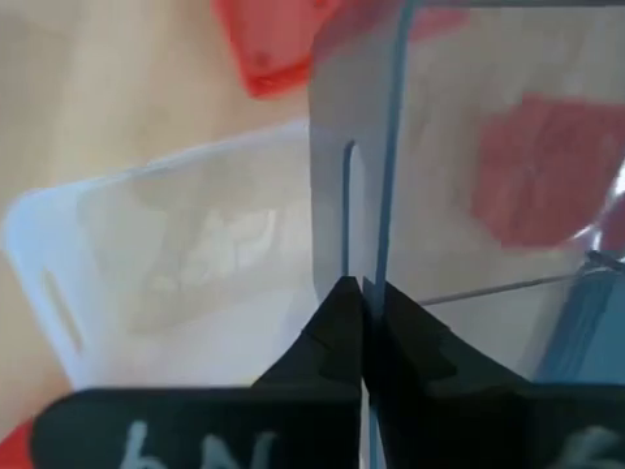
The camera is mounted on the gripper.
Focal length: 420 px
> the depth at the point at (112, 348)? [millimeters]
329 millimeters
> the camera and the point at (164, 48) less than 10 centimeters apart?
No
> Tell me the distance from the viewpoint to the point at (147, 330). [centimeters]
33.2 centimeters
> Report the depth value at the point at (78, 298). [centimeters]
31.2 centimeters
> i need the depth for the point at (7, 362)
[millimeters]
311 millimeters
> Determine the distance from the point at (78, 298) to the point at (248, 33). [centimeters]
22.7 centimeters
